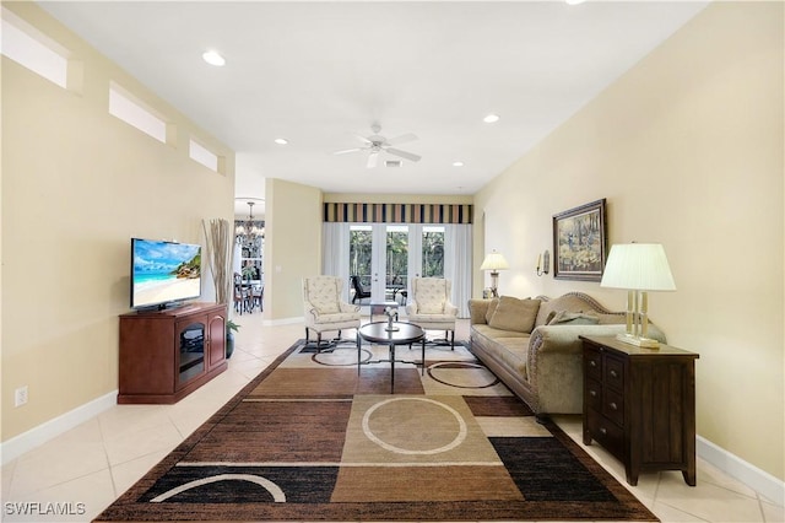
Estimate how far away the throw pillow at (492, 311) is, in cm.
448.0
